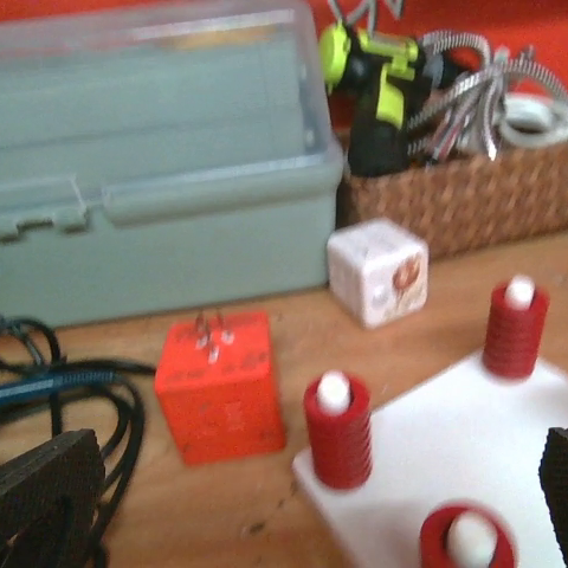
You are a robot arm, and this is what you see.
A gripper closing on the white peg needs an opening of about 0.014 m.
Checking the orange-red block against the yellow-green drill, the farther from the camera turns out to be the yellow-green drill.
Between the yellow-green drill at (x=374, y=84) and the white plate at (x=463, y=443), the distance is 0.327 m.
Taking depth into account, the orange-red block at (x=220, y=385) and the small white cube at (x=375, y=272) are 0.138 m apart.
The segment joining the wicker basket at (x=498, y=189) and the grey-green toolbox at (x=131, y=142) has a length of 0.286 m.
